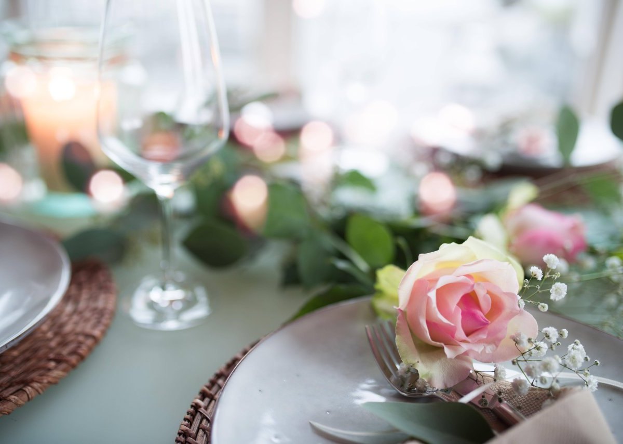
> At what distance from the camera does the wine glass stem located at (167, 237) appear in centimetres?
65.5 centimeters
> Is the distance from the camera to the lit candle located at (63, 117) greater than the distance to the silver fork located at (449, 395)?
Yes
> Check whether the distance from the camera to the baby's breath sprig located at (549, 365) is below 110 centimeters.
Yes
> Please tell me the depth of the wine glass base located at (168, 305) as seen from the camera. (in centimetres)
64.7 centimeters
> Which of these is closer to the viewer: the pink rose located at (460, 311) or the point at (104, 285)?
The pink rose located at (460, 311)
